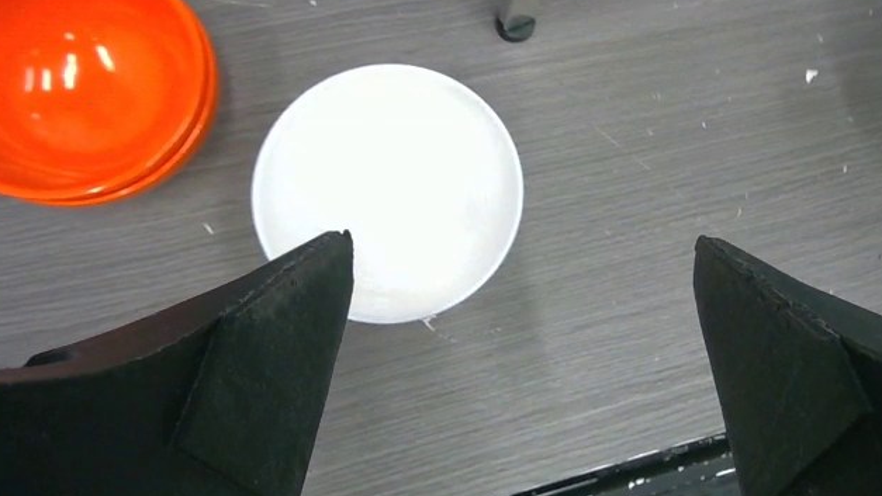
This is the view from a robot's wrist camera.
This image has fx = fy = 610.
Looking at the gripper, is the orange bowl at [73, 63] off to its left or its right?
Left.
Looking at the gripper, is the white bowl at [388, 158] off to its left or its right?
Left.
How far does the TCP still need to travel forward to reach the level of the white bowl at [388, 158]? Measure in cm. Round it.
10 centimetres.
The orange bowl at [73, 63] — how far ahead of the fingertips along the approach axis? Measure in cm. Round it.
14 centimetres.
